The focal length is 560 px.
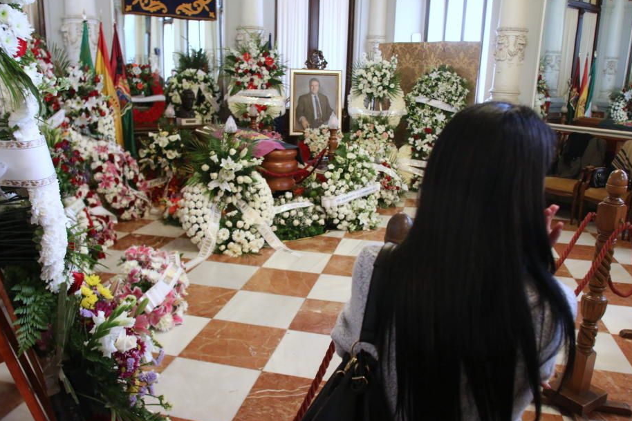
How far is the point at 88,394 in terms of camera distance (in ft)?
7.20

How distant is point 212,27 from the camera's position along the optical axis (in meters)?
9.16

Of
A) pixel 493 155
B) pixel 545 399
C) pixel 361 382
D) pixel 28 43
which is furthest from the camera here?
pixel 545 399

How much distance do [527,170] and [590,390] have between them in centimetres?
238

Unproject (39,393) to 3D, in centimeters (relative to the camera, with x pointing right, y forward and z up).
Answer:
(-109, 218, -72)

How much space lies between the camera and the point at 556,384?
10.1ft

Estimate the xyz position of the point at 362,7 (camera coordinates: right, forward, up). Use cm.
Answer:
(85, 1013, 370)

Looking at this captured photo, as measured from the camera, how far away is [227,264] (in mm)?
4830

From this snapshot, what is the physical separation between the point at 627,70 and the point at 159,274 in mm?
7055

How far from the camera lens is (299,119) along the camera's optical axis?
8048mm

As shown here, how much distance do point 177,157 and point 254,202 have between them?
1.78 metres

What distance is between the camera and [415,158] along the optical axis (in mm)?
7969

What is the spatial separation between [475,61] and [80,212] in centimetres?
573

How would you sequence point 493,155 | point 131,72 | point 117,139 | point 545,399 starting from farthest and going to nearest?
point 131,72
point 117,139
point 545,399
point 493,155

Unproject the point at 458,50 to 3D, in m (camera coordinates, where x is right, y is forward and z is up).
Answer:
(2.03, 7.92, 2.29)

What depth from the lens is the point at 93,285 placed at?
96.9 inches

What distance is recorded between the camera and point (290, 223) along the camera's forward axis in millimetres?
5644

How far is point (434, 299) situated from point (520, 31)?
713 centimetres

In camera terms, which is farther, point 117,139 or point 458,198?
point 117,139

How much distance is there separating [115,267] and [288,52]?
632 cm

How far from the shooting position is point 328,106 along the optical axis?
8.08 m

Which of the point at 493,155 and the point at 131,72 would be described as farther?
the point at 131,72

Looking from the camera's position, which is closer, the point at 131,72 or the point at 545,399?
the point at 545,399
